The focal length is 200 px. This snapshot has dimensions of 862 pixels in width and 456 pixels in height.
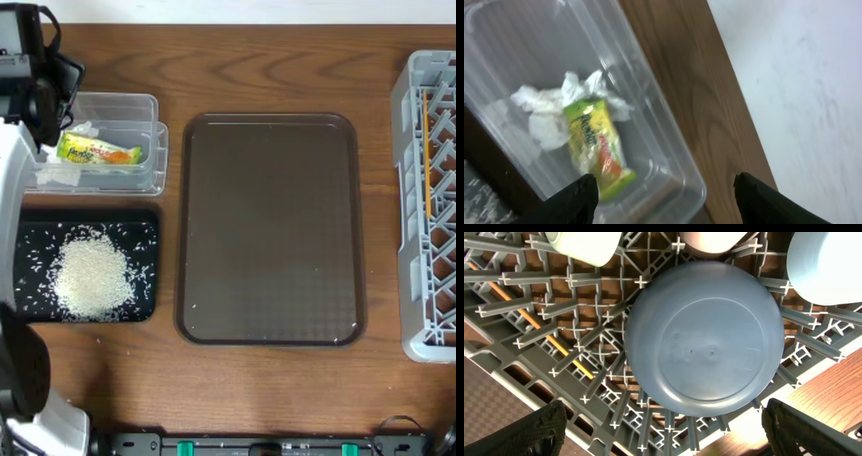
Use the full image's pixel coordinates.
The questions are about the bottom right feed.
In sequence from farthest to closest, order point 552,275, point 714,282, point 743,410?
point 743,410, point 552,275, point 714,282

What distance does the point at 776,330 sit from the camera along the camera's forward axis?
214 millimetres

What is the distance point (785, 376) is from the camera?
0.899 feet

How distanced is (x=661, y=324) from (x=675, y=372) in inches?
2.24

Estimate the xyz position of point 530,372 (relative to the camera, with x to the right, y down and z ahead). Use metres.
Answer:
(-0.188, 0.042, 0.287)

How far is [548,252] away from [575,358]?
0.157m

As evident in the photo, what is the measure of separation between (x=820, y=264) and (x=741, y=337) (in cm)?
10.3

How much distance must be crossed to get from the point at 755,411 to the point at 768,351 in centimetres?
15.8

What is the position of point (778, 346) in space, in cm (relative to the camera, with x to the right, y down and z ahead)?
(13.0, 0.4, 22.1)

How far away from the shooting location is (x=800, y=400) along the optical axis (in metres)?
0.351

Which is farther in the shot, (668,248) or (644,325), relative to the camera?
(668,248)

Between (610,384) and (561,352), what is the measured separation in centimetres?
9.8

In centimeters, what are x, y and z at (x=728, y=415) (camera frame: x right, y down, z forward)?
(11.5, 12.3, 34.3)

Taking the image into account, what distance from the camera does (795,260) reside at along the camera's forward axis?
0.711 feet

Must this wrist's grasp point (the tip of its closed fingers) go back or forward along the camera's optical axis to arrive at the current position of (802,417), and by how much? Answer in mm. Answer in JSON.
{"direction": "back", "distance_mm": 22}

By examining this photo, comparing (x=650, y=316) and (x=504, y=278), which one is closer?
(x=650, y=316)

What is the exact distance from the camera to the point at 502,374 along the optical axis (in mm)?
256

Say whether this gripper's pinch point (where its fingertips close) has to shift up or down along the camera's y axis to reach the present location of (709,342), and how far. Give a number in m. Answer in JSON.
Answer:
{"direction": "up", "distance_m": 0.036}

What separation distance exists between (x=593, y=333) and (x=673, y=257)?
15.6cm

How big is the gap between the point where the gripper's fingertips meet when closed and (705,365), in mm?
137

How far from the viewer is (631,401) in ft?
1.185

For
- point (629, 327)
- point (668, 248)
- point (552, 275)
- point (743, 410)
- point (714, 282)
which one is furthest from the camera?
point (743, 410)

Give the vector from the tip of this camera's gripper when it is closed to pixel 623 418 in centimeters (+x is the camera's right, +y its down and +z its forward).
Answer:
(-6.8, 10.1, 27.0)

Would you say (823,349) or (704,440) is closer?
(823,349)

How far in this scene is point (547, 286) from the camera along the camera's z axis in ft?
0.969

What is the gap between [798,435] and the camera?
0.237 ft

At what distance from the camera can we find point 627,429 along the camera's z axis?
1.200ft
